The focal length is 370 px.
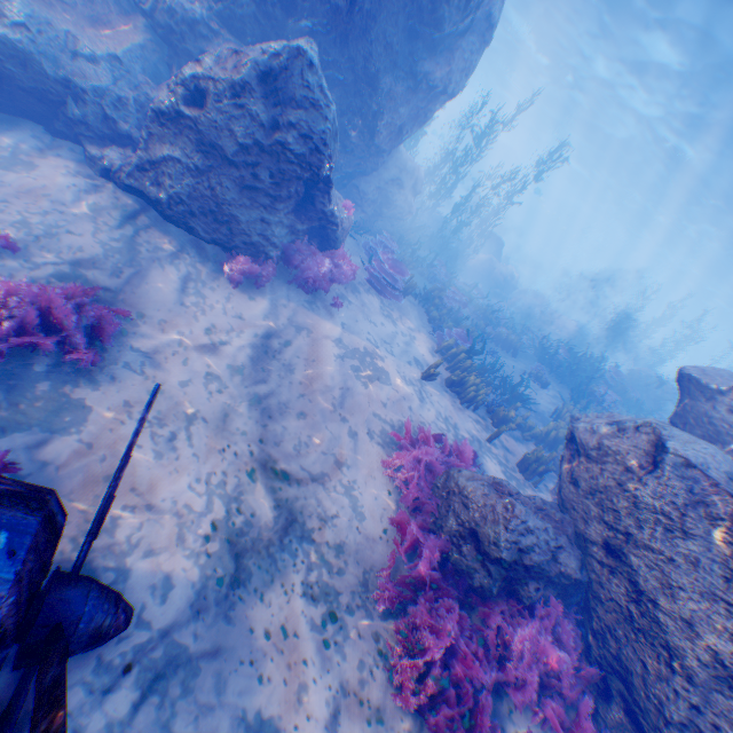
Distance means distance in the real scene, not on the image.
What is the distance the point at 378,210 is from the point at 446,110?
3826 centimetres

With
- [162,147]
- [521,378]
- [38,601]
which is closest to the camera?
[38,601]

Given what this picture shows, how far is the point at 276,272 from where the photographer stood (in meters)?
7.57

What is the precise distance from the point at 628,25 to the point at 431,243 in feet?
42.0

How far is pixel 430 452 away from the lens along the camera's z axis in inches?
259

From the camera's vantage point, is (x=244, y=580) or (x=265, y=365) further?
(x=265, y=365)

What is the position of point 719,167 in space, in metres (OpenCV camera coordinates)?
(19.67, -11.06, 20.41)

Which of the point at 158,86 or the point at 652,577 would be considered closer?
the point at 652,577

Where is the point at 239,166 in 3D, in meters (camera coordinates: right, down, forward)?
(-2.14, -3.38, 6.21)

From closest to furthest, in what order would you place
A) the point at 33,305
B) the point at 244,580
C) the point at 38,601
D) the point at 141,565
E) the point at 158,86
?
the point at 38,601 < the point at 141,565 < the point at 244,580 < the point at 33,305 < the point at 158,86

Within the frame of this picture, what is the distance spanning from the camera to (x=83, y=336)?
15.2ft

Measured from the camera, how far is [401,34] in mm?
8125

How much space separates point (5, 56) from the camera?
6129 millimetres

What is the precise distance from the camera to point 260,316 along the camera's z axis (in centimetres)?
713

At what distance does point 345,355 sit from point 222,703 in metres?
5.50

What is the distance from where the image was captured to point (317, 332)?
7.64 m

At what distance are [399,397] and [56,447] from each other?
5.59m

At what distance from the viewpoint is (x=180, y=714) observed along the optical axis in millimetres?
3109

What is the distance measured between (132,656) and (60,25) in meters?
9.66

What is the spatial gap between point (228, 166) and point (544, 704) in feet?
29.6

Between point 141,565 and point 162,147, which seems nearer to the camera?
point 141,565

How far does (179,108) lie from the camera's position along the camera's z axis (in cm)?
581

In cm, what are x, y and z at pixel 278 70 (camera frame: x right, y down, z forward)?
(-136, -458, 567)
